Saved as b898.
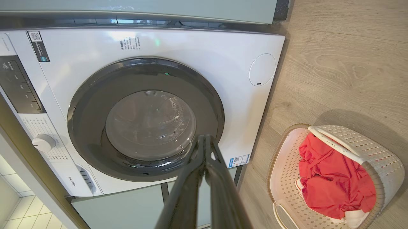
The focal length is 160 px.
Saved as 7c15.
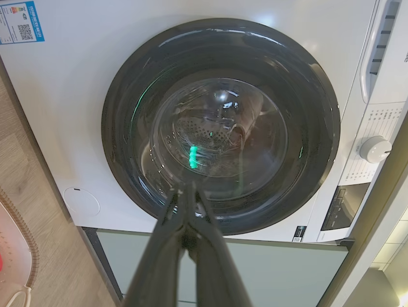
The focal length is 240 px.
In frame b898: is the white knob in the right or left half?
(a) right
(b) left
b
